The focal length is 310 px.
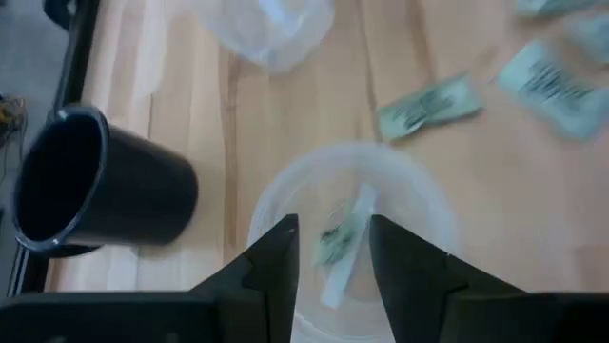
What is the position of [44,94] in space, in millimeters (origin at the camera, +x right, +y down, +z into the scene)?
(-1948, -587, 2258)

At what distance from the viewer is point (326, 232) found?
20.7 cm

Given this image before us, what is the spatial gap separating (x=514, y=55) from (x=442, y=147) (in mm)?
73

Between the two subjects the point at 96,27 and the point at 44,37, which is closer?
the point at 96,27

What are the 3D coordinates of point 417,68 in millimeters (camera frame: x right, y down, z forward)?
(77, -74, 215)

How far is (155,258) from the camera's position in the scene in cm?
26.7

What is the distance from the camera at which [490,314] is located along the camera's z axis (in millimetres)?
46

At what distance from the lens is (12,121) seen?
2332 millimetres

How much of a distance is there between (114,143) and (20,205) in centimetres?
9.2

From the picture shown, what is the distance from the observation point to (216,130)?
0.910ft

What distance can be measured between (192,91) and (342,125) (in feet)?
0.541

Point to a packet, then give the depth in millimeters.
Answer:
(344, 242), 200 millimeters

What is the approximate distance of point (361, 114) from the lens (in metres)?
0.224

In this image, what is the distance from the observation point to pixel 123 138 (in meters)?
0.211

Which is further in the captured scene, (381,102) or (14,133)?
(14,133)

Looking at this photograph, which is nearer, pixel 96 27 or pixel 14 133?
pixel 96 27

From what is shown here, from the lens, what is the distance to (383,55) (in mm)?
229

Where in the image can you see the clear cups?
(276, 27)

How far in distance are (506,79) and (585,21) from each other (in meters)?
0.053
